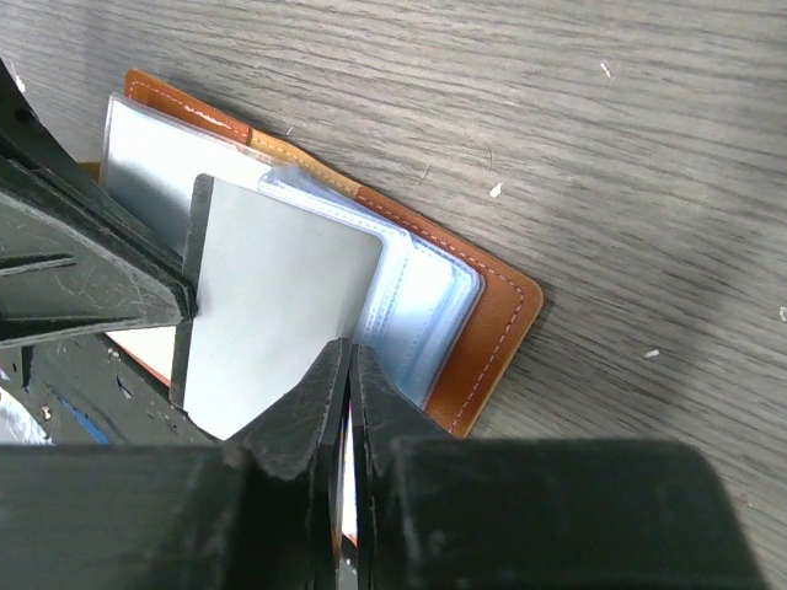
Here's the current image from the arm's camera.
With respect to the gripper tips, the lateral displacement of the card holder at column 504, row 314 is 38mm right.
